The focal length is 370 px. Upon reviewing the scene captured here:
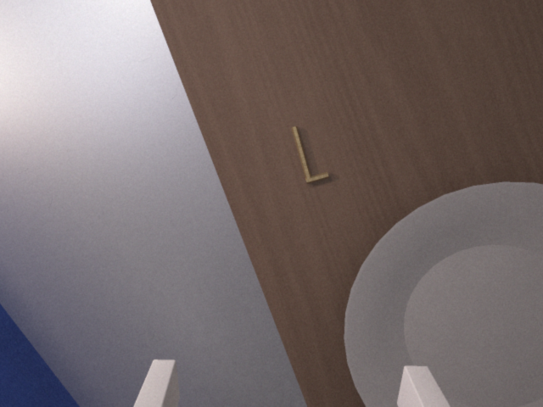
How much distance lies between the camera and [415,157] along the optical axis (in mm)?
339

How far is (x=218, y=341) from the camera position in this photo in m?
0.370

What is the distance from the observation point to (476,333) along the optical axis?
1.134 ft

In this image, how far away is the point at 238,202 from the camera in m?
0.356

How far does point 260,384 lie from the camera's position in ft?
1.217

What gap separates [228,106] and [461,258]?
25.1 centimetres

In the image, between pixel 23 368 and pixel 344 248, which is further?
pixel 23 368

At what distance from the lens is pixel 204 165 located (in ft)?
1.165

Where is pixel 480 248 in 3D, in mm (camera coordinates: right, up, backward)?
(183, -40, -339)

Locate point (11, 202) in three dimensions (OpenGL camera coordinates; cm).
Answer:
(-27.0, 0.1, -37.4)

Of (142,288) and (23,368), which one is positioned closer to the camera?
(142,288)

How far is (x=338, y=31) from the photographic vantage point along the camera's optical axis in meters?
0.334

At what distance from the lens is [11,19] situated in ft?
1.170

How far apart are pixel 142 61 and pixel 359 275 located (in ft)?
0.925

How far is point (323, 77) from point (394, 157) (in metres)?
0.096

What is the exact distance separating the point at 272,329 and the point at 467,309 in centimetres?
17.7

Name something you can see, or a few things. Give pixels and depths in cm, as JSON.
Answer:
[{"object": "plate", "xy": [489, 300], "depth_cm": 34.2}, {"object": "hex key", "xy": [304, 159], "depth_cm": 34.2}]

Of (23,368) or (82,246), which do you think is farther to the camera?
(23,368)
